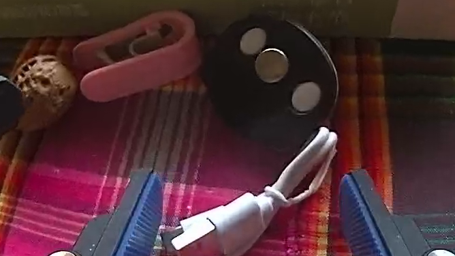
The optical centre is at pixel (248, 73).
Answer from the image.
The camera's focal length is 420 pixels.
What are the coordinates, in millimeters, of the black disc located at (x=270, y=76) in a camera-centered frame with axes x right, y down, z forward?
7, 1, 132

